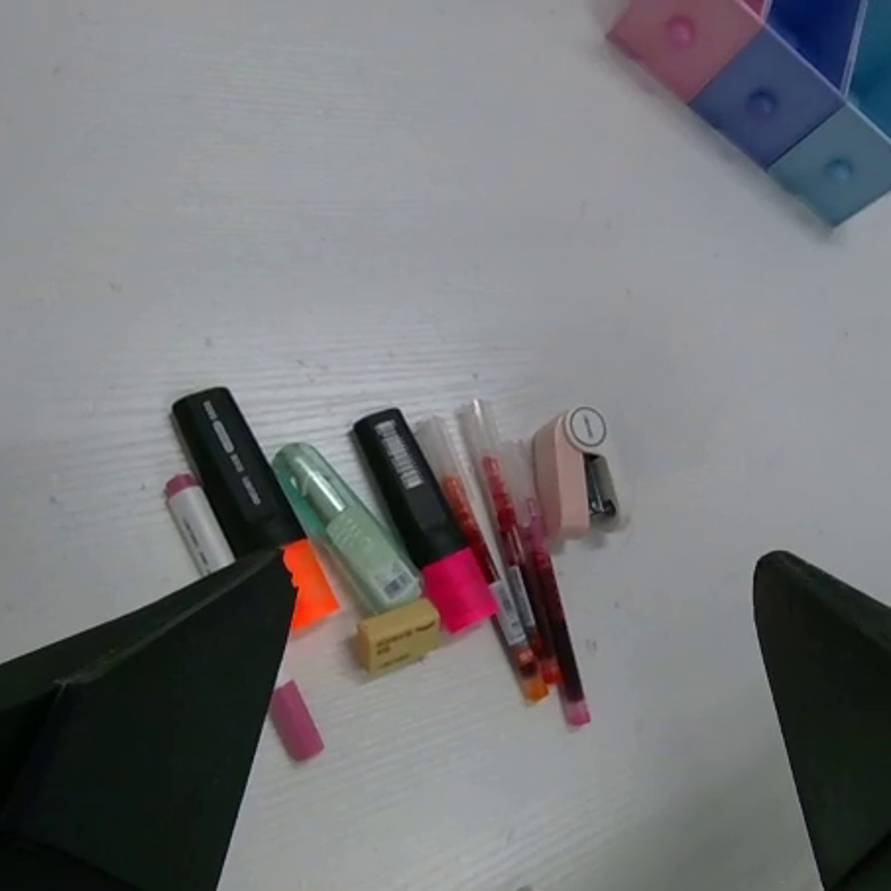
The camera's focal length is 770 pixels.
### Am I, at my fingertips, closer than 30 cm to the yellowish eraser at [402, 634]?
Yes.

